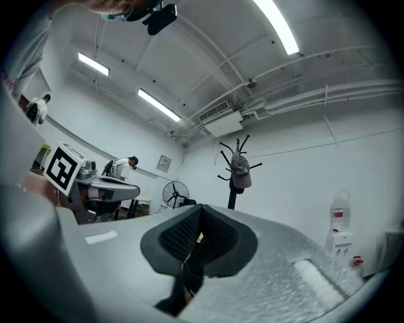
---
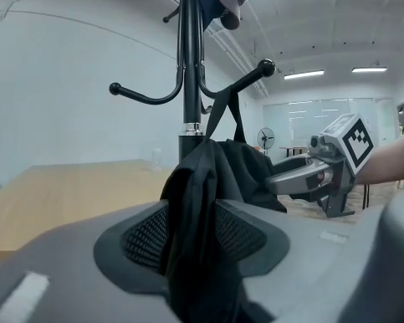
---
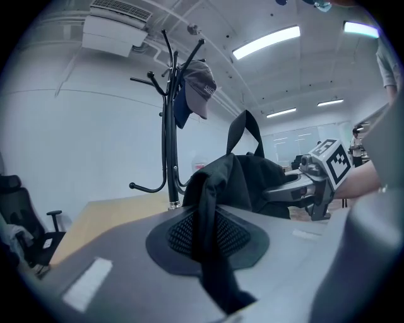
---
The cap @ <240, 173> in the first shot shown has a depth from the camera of 1.9 feet.
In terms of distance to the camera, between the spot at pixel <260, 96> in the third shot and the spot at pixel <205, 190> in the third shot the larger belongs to the spot at pixel <260, 96> in the third shot.
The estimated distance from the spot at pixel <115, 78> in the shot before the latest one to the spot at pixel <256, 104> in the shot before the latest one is 16.3 feet.
